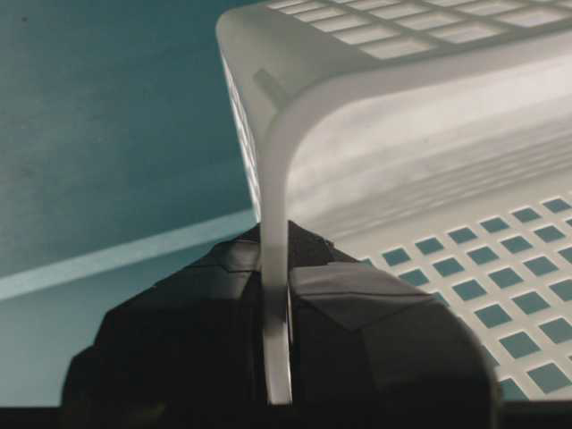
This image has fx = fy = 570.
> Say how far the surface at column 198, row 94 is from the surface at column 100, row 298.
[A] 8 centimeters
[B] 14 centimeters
B
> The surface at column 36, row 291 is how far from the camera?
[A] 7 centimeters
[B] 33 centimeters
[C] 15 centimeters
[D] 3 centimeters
B
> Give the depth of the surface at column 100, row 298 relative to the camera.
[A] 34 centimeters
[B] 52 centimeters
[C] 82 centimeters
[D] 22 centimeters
A
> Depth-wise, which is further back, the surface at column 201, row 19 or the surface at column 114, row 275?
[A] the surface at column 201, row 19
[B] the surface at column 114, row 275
B
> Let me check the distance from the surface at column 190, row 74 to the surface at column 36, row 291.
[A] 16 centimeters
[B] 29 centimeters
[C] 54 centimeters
A
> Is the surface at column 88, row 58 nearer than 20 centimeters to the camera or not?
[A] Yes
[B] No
B
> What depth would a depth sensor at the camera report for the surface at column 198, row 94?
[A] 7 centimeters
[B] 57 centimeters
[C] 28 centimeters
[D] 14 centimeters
C
